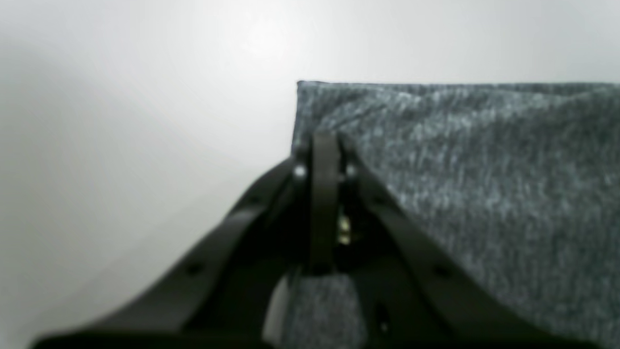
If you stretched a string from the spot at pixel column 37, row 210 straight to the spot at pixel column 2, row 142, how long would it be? ~28 mm
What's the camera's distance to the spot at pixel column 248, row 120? ~117 mm
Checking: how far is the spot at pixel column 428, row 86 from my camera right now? ~119 mm
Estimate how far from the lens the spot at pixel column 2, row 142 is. ~114 mm
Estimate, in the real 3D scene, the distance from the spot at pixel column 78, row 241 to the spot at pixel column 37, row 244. ~15 mm
